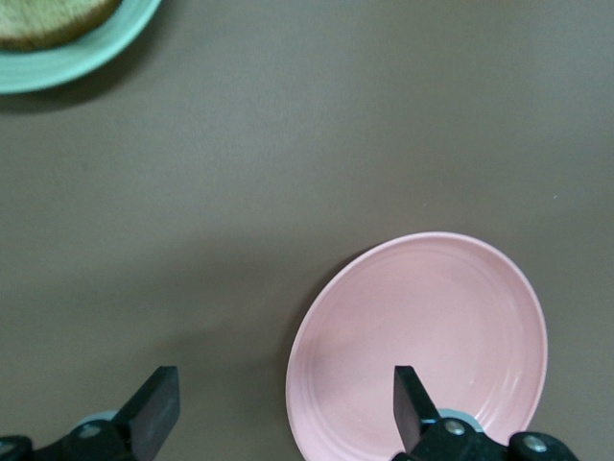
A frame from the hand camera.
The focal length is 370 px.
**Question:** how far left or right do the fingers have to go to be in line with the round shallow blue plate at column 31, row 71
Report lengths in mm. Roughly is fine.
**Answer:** left 139

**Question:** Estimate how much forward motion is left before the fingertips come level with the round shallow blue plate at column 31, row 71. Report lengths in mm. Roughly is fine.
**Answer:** 46

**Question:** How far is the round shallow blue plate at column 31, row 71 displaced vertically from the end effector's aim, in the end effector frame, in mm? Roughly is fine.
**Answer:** up 146

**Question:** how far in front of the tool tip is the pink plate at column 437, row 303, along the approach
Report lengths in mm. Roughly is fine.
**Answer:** 115

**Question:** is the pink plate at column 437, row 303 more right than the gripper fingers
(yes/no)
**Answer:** Yes

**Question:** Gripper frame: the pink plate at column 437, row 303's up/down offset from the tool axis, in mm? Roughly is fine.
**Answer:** up 1

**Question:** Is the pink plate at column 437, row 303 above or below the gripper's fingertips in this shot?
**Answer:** Above

